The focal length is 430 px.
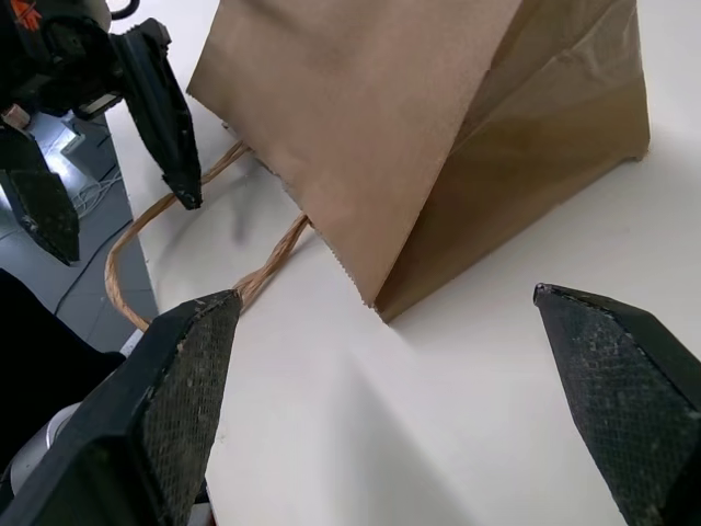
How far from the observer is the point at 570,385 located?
3.40 inches

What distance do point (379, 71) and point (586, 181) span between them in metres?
0.086

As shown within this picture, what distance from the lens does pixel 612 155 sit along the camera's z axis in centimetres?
14.9

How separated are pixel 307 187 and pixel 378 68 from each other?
0.054 meters

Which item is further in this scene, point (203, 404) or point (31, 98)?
point (31, 98)

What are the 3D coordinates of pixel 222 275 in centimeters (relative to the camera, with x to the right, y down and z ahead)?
(-5.6, 0.6, 20.1)

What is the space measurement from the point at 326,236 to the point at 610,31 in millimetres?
101

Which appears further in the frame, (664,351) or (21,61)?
(21,61)

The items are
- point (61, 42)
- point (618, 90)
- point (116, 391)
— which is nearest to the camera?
point (116, 391)

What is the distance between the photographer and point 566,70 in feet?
0.386

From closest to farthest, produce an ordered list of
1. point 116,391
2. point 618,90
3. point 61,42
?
point 116,391
point 618,90
point 61,42

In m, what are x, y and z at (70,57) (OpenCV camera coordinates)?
(-0.115, -0.086, 0.178)

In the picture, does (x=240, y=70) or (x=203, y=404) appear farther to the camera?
(x=240, y=70)

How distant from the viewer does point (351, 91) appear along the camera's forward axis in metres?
0.133

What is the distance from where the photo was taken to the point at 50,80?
0.602ft

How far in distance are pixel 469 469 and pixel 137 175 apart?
9.75 inches

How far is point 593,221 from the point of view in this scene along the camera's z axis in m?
0.145

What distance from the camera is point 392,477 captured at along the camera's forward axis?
0.128 metres

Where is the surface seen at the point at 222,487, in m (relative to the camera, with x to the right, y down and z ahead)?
(-0.042, 0.077, 0.147)

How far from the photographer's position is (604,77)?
4.79 inches

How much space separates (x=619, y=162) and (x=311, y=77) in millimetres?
114

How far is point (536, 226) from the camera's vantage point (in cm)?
15.2
